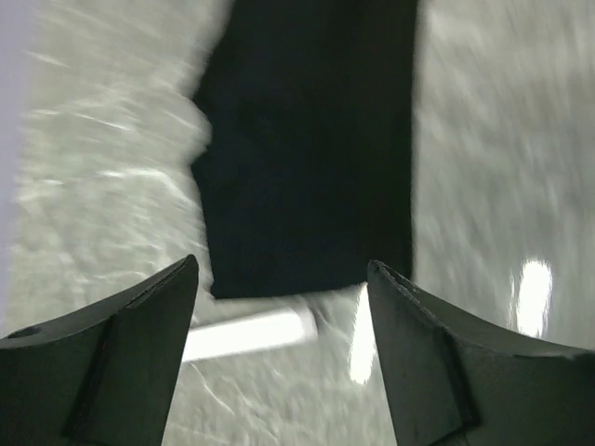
Q: Taking depth into account, what's the distance between the spot at x=501, y=32 and the spot at x=92, y=258?
[A] 28 inches [B] 20 inches
A: B
Q: Quick one: the spot at x=368, y=25 nearer the lens than the spot at x=234, y=124?
[A] No [B] Yes
A: B
Q: how far away is the spot at x=368, y=25 from the spot at x=234, y=124
[A] 6 inches [B] 13 inches [C] 28 inches
A: A
Q: Can you estimate how far the spot at x=154, y=357 is from the spot at x=555, y=231?
[A] 18 inches [B] 28 inches [C] 12 inches
A: C
Q: Compute the depth difference, the spot at x=92, y=258 minus the spot at x=154, y=357.
[A] 14 inches [B] 7 inches [C] 3 inches
A: A
Q: Tell me the distance between the camera and the spot at x=356, y=410.
[A] 23 inches [B] 71 inches [C] 13 inches [D] 40 inches
A: C
